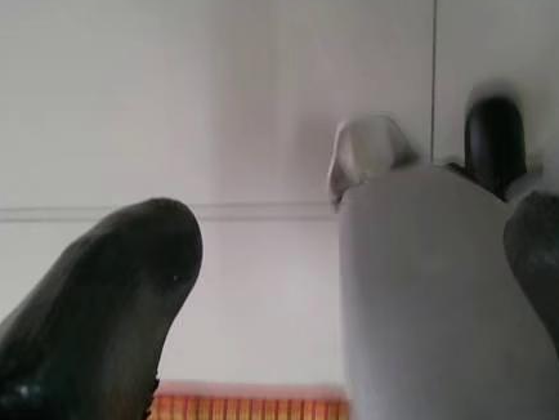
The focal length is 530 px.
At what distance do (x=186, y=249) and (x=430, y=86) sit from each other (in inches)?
22.36

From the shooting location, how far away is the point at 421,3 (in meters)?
0.592

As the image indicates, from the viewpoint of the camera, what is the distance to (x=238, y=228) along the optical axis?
2.194ft

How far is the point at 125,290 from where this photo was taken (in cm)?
7.5

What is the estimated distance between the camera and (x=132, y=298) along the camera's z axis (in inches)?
2.98

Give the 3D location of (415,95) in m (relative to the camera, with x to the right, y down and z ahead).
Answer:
(0.161, -0.135, 0.613)

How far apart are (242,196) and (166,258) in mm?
567

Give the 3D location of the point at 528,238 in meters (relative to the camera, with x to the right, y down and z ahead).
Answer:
(0.044, 0.005, 0.091)

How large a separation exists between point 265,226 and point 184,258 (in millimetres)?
570

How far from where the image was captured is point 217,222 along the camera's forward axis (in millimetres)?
669

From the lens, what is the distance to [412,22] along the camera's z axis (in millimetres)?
597

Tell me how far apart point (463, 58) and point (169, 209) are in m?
0.583

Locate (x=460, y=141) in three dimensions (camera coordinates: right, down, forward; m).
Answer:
(0.219, -0.083, 0.622)

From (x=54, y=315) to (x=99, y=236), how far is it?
0.060ft

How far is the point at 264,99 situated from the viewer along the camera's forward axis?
0.628m

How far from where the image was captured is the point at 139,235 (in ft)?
0.282

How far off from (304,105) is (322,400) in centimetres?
38.3

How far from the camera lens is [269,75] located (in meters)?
0.621
